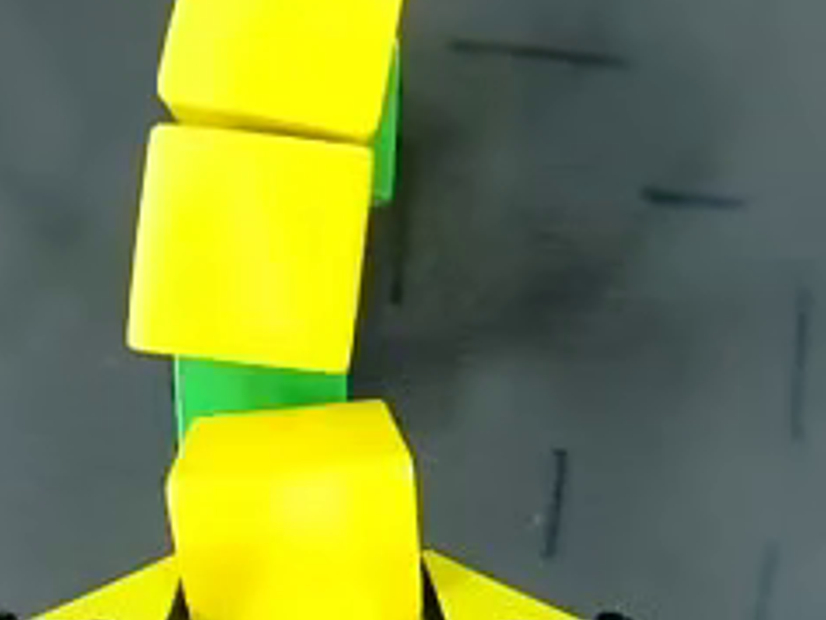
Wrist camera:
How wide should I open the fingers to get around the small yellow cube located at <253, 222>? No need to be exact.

3 centimetres.

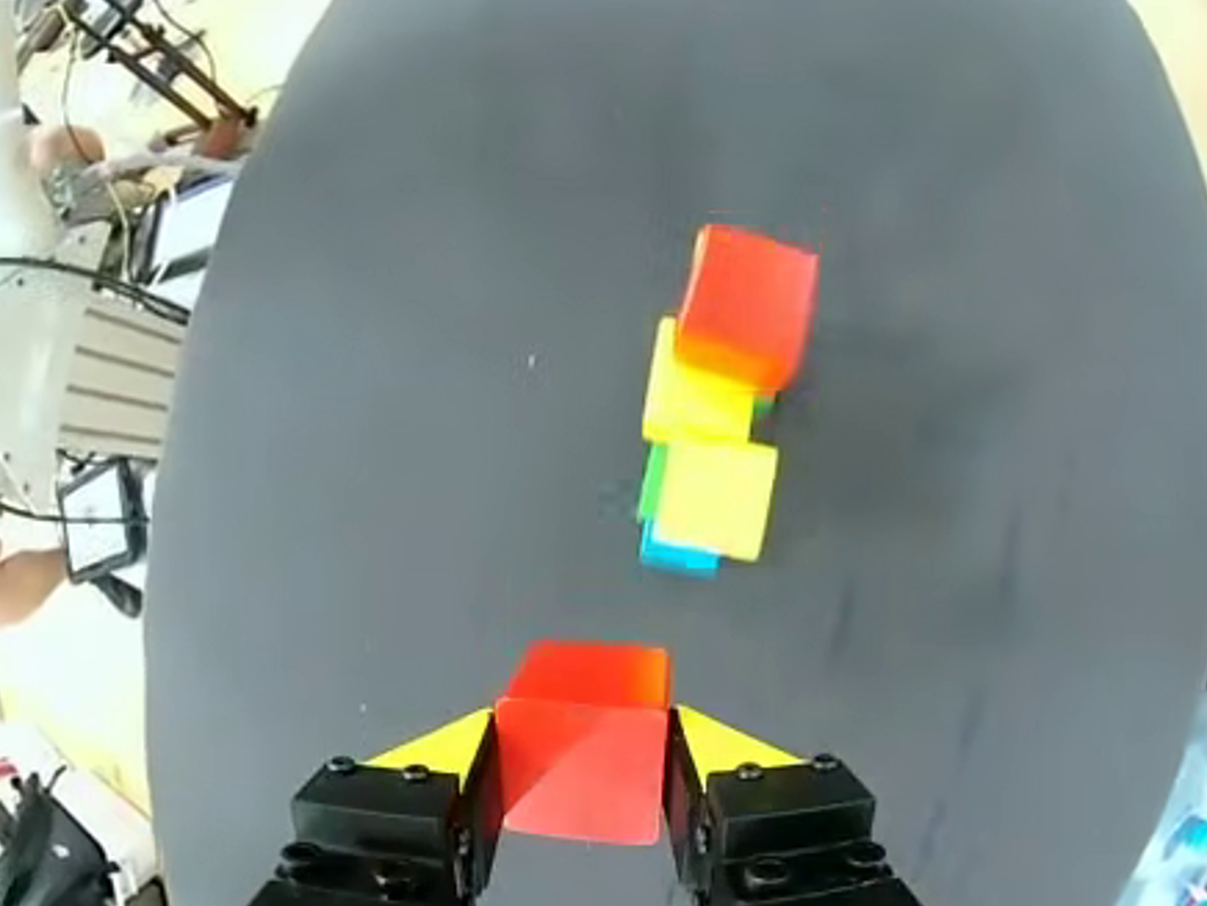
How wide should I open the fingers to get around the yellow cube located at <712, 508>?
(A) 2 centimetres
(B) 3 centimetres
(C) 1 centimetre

B

